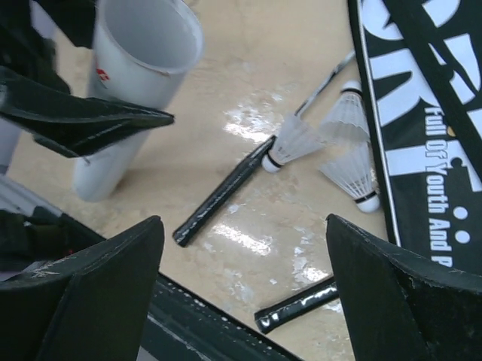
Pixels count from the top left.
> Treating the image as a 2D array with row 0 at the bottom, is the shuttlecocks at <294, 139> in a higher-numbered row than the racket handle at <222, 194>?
yes
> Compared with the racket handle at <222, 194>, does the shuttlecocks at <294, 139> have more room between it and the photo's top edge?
no
